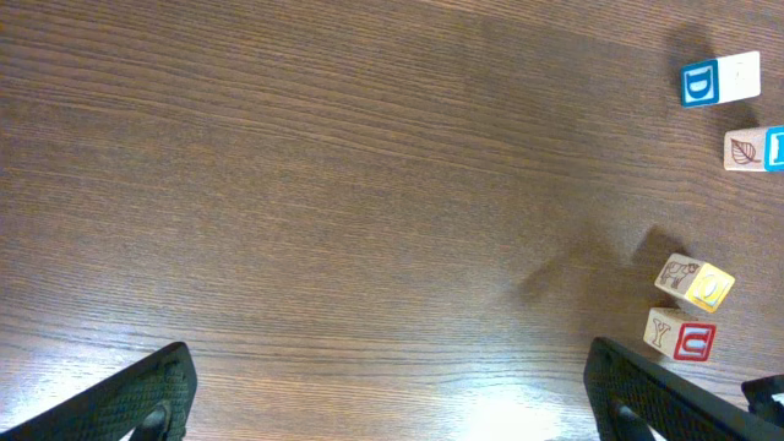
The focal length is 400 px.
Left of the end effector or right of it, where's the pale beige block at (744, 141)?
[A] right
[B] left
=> A
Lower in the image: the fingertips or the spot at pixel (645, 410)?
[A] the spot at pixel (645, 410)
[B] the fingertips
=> A
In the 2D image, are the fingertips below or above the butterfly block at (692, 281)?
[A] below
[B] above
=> A
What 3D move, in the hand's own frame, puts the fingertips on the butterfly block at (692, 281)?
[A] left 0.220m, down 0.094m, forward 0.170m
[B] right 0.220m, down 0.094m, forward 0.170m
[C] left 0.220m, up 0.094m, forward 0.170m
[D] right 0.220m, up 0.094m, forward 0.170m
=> B
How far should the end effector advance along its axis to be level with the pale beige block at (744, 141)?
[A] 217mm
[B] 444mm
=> A
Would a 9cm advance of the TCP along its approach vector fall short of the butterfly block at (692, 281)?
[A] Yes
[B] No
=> A
